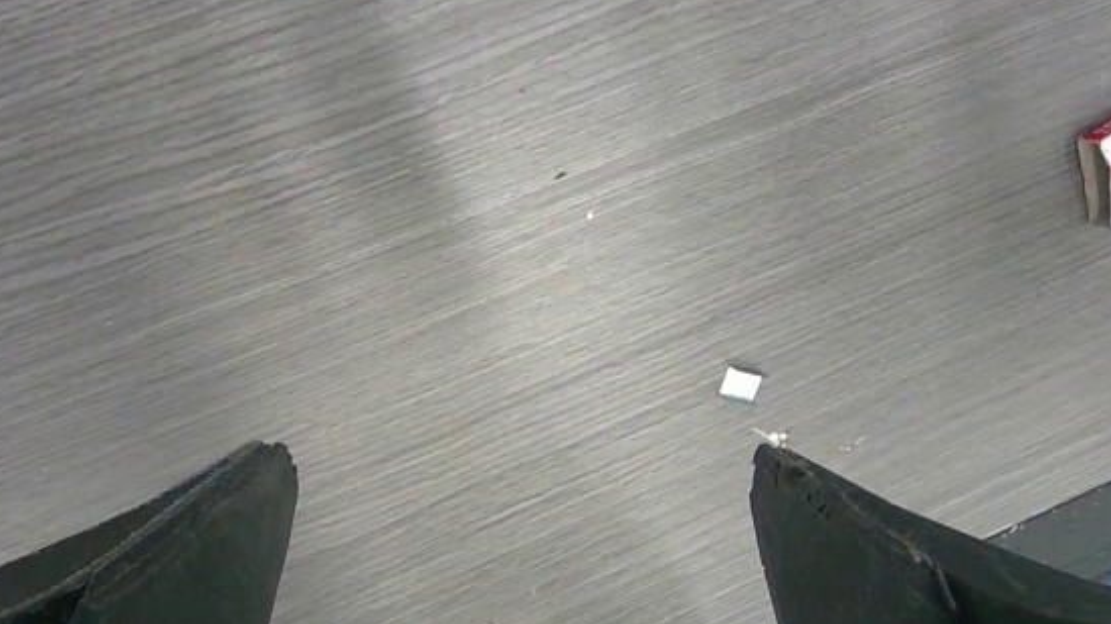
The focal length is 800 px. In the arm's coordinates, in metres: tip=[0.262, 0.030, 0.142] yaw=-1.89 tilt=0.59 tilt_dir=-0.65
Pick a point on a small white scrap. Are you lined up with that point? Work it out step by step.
Small white scrap: pixel (740, 384)
Spot straight below the gripper: (437, 299)
Offset right in the image ~ 0.117 m
Offset up in the image ~ -0.040 m
Image right, in the arm's axes = (cos(yaw), sin(yaw)) = (cos(-1.89), sin(-1.89)) = (-0.314, -0.949)
Image up, in the arm's axes = (-sin(yaw), cos(yaw)) = (0.949, -0.314)
Move = offset right * image right + offset up * image up = 0.117 * (-0.314, -0.949) + (-0.040) * (0.949, -0.314) = (-0.075, -0.098) m
New position = tip + move = (0.262, 0.030) + (-0.075, -0.098) = (0.187, -0.068) m
Length of the move = sqrt((-0.075)**2 + (-0.098)**2) = 0.123 m
Lined up (within 0.02 m)? 0.123 >= 0.02, so no
